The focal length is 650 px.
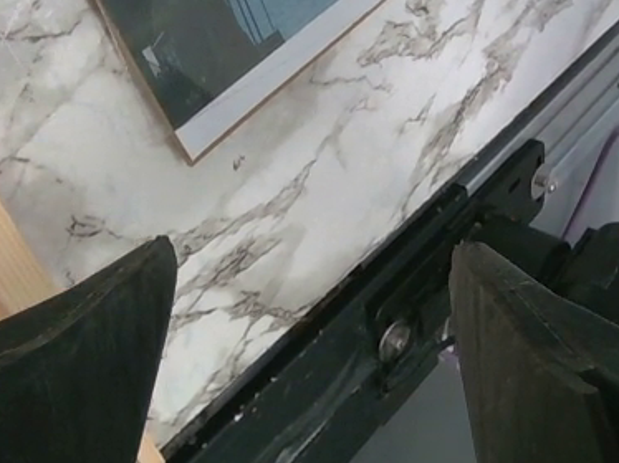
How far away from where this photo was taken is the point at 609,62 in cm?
52.9

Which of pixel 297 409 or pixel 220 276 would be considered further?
pixel 297 409

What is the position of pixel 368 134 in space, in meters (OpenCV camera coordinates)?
(0.030, -0.050, 0.331)

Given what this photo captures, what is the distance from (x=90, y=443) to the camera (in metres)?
0.102

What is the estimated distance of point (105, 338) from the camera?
10.7 centimetres

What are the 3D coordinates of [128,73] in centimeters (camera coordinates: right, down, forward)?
(-6.2, -5.5, 22.3)

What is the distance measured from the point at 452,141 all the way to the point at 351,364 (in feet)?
0.492

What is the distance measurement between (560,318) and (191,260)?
20.0cm

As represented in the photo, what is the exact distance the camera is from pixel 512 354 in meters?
0.099

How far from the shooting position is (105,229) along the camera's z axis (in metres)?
0.240

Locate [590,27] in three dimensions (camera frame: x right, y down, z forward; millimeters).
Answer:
(218, -158, 480)

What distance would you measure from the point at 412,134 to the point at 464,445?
348mm

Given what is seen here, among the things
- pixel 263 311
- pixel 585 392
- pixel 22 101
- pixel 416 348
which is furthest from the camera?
pixel 416 348

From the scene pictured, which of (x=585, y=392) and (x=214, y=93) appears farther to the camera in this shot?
(x=214, y=93)

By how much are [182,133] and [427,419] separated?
1.159ft

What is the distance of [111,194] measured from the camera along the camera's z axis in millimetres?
237

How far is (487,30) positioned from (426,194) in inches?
4.15

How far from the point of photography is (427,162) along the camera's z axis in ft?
1.252

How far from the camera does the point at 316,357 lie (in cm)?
37.5

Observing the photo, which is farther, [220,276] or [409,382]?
[409,382]

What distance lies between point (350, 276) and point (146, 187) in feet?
0.509

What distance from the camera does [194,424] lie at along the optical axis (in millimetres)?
321

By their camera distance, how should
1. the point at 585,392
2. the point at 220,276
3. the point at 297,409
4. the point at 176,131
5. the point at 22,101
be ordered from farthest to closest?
the point at 297,409
the point at 220,276
the point at 176,131
the point at 22,101
the point at 585,392
